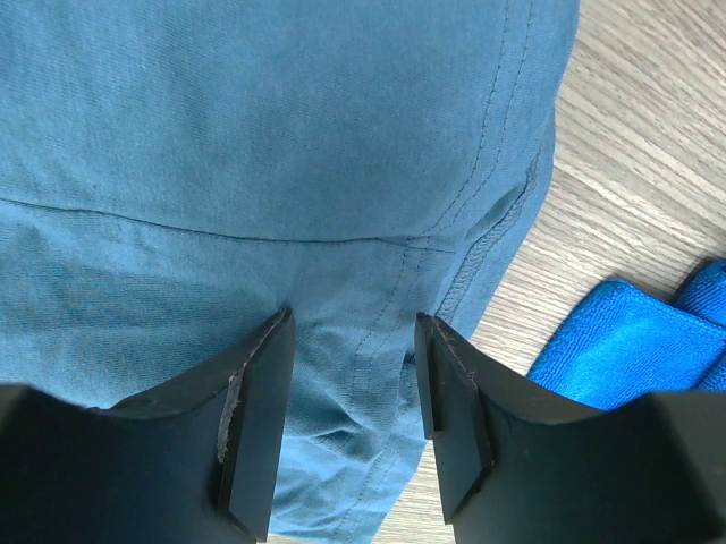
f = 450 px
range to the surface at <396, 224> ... 133 millimetres
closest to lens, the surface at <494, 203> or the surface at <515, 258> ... the surface at <494, 203>
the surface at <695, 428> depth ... 33 millimetres
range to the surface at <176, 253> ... 118 millimetres
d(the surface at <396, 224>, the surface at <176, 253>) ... 62 millimetres
